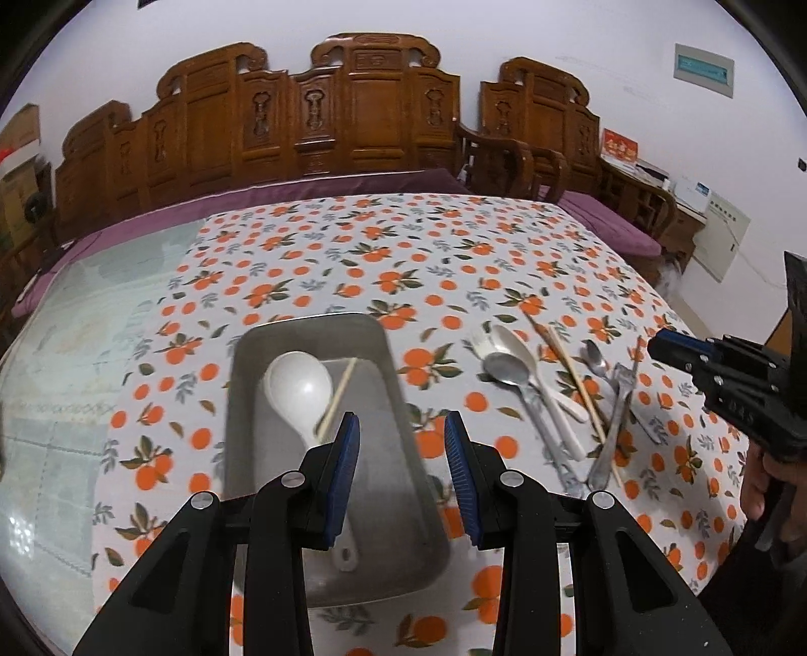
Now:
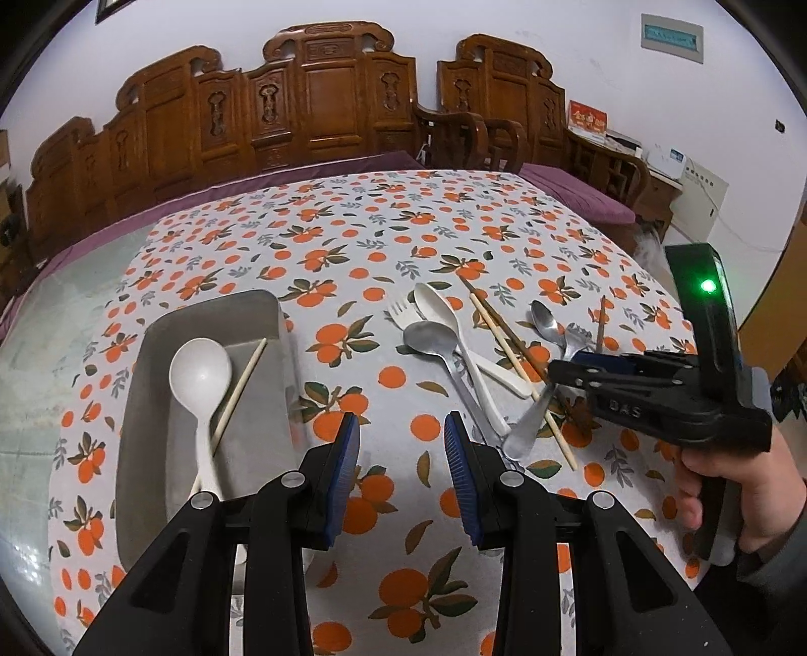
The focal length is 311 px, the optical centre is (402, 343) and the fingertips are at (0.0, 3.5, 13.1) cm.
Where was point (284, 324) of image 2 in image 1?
[390, 350]
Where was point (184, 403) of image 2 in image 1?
[286, 417]
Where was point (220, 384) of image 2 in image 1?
[322, 400]
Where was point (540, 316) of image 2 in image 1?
[592, 354]
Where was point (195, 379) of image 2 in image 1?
[296, 394]
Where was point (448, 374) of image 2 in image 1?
[522, 401]
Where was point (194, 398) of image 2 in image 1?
[296, 413]
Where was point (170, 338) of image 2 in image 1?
[262, 350]
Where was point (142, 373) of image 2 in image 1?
[240, 384]
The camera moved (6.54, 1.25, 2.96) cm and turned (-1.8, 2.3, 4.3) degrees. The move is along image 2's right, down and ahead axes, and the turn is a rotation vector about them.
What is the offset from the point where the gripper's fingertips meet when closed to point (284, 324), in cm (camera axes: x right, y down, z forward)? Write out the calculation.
Same point in image 1: (390, 350)
Lens distortion: small
Without the rotation = (390, 350) rotated by (1.8, -2.3, -4.3) degrees = (378, 342)
Shift in x = 378 - 284 = 94 px
Pixels from centre = 378 - 402 = -24 px
Depth = (focal length * move right - pixels from centre * move ahead) / shift = (311 * 6.54 - (-24) * 2.96) / 94 = (2033.94 - (-71.04)) / 94 = 2104.98 / 94 = 22.4 cm
Right of the camera ≈ -8.9 cm
Down from the camera ≈ -1.4 cm
Offset = (right, down, depth) - fingertips = (-8.9, -1.4, 22.4) - (0.0, 3.5, 13.1) = (-8.9, -4.9, 9.3) cm
Between the fingers? no
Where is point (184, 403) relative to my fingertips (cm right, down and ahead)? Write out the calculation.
Same point in image 1: (286, 417)
Lens distortion: too large to triangulate
Depth ≈ 18.9 cm
Right of the camera ≈ -16.4 cm
Down from the camera ≈ 4.5 cm
Offset = (right, down, depth) - fingertips = (-16.4, 4.5, 18.9) - (0.0, 3.5, 13.1) = (-16.4, 1.0, 5.8) cm
Between the fingers? no
